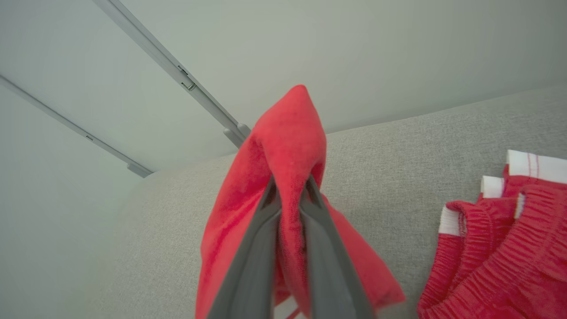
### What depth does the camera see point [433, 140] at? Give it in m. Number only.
0.223

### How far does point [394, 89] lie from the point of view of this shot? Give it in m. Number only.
0.501

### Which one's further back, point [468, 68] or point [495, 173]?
point [468, 68]

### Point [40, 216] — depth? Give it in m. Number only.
0.918

